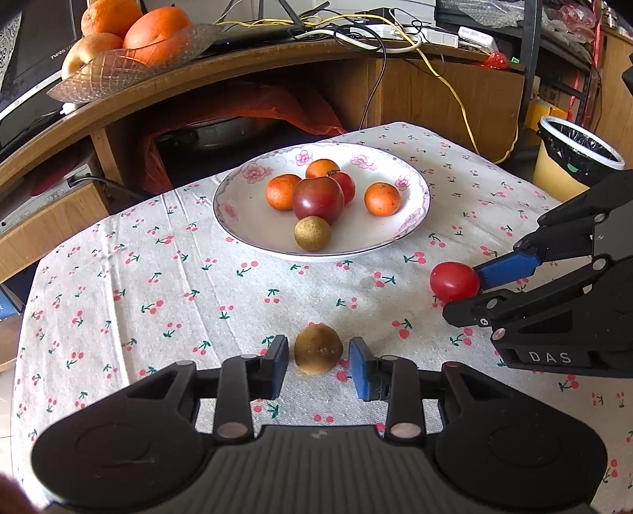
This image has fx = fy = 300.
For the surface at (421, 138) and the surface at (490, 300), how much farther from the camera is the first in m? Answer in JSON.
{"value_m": 0.23}
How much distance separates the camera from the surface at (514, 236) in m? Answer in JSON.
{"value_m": 0.23}
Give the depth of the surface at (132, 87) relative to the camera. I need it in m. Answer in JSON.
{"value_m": 0.22}
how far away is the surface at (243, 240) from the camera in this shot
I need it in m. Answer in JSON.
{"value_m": 0.19}
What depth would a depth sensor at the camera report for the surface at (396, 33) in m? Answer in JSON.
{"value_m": 0.42}
